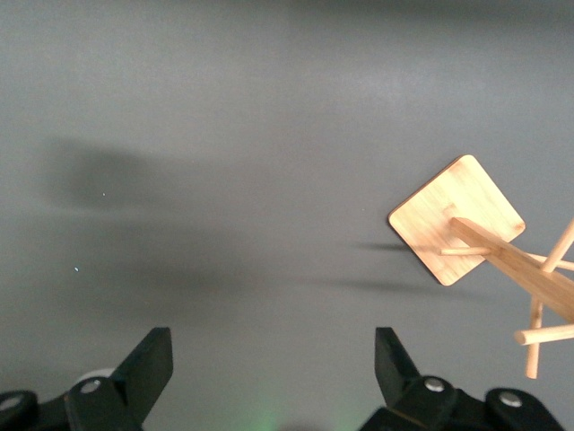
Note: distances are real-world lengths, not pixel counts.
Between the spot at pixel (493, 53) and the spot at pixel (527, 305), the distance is 0.411 meters.
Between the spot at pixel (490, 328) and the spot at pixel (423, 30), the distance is 0.495 meters.
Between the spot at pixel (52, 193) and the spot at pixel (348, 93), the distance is 0.512 meters.
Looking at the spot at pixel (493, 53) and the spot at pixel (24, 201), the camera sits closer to the spot at pixel (493, 53).
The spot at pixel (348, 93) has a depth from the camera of 0.520 meters.
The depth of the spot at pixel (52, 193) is 0.579 meters.
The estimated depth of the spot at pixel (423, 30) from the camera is 0.496 meters.
